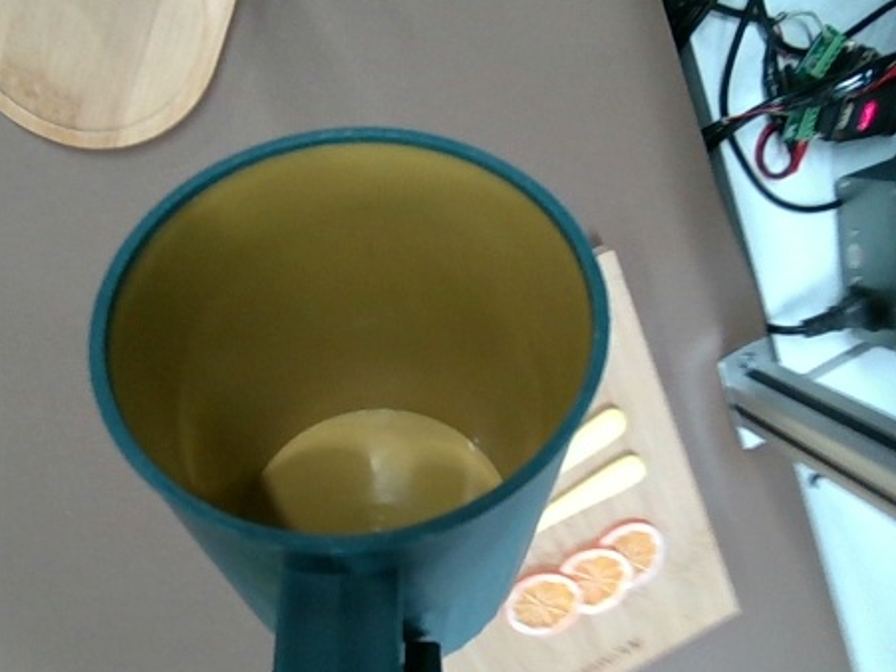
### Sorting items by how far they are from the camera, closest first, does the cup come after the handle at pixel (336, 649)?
yes

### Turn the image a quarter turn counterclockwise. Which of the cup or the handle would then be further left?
the cup

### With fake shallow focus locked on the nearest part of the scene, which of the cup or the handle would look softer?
the cup

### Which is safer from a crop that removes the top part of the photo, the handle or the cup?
the handle

